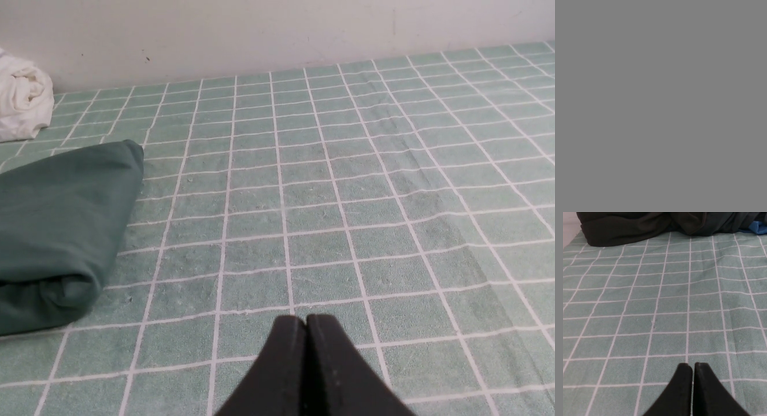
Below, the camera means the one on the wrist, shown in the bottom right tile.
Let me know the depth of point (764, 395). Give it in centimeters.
24.1 cm
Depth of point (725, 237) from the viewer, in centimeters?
54.5 cm
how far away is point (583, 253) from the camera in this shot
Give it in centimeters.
56.7 cm
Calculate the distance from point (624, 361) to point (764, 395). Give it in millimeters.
159 mm
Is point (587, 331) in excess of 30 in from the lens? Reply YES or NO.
NO
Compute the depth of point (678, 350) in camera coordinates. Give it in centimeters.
30.6 cm
